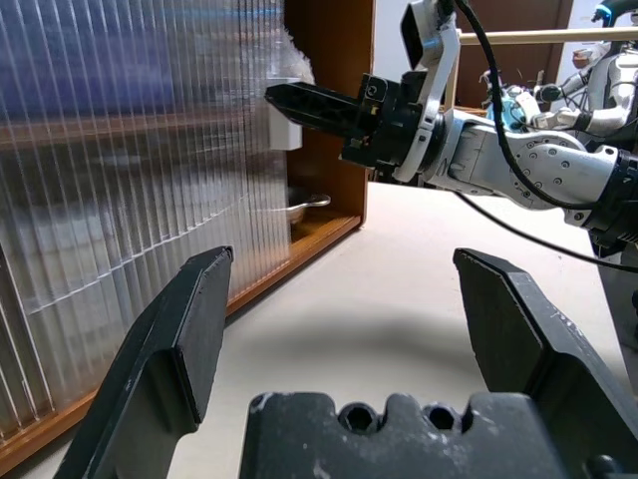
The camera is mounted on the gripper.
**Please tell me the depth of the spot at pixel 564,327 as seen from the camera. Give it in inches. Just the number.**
2.8

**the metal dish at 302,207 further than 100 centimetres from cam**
No.

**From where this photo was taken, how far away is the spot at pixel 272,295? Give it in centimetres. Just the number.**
35.4

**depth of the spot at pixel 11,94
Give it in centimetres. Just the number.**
17.4

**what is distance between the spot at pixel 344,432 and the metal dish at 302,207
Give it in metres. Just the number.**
0.446

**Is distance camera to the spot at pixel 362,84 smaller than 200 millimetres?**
No.

